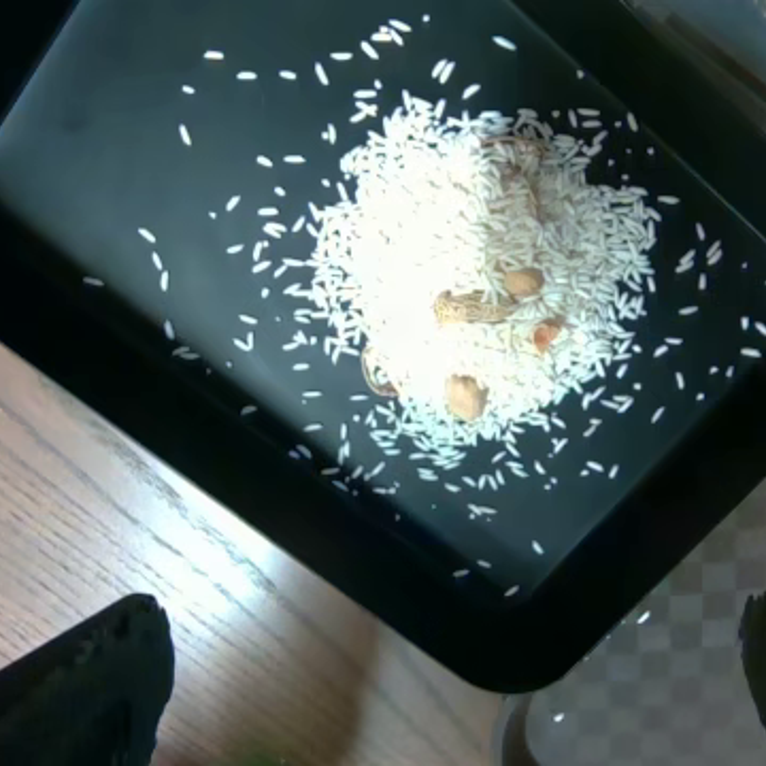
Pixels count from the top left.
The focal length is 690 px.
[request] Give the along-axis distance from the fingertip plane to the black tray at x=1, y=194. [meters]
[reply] 0.166 m
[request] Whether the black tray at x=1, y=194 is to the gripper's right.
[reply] no
